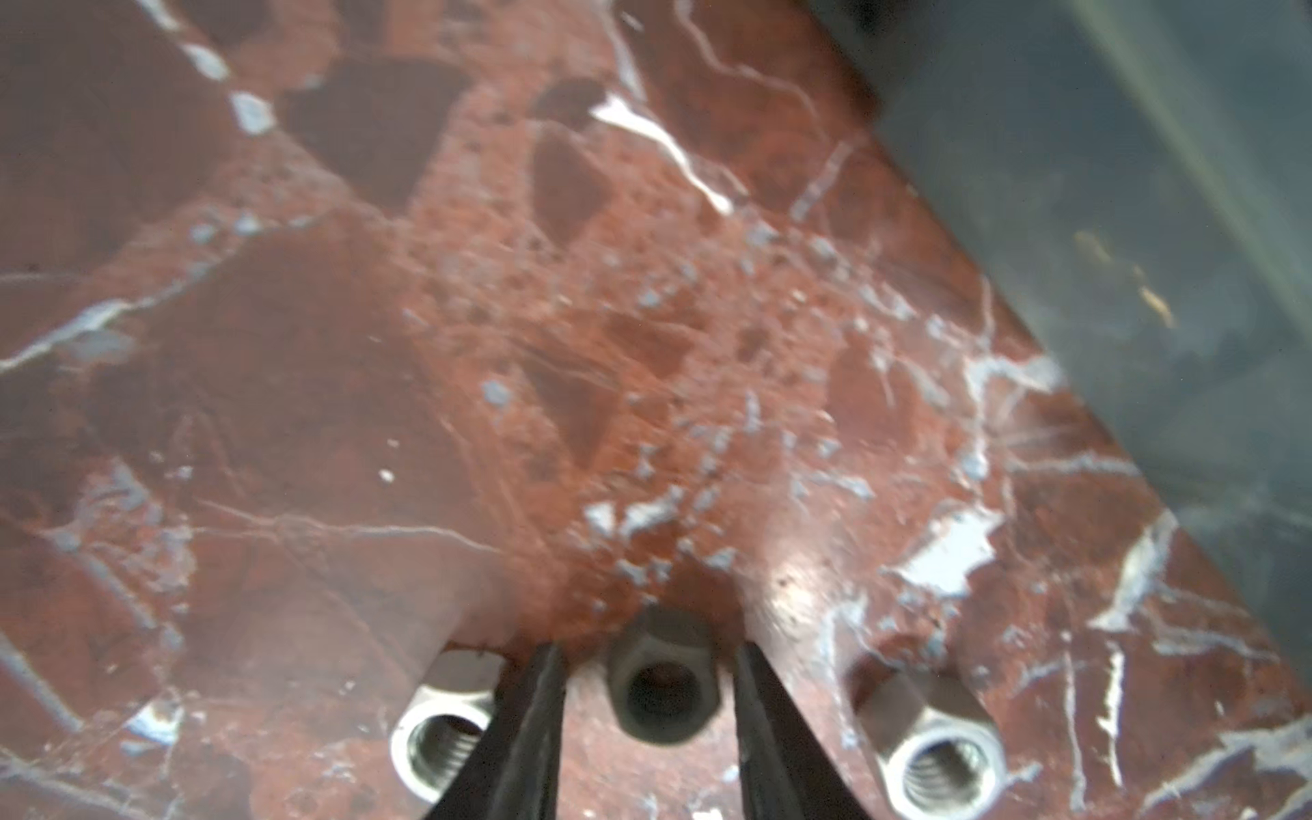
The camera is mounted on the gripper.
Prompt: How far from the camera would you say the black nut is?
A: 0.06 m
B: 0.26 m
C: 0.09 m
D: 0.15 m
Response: C

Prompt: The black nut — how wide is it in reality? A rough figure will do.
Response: 0.02 m

